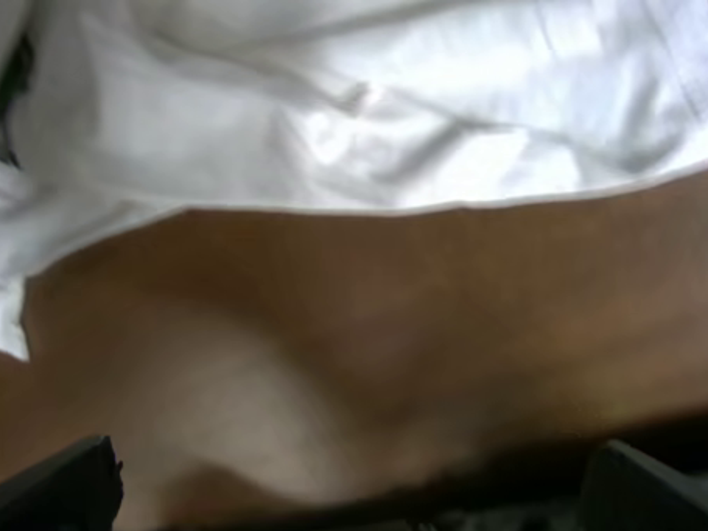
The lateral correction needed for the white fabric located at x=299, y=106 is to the left.
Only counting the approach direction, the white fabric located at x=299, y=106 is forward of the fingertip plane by 22.1 cm.
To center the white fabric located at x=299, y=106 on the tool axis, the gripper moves 3.0 cm to the left and 4.2 cm up.
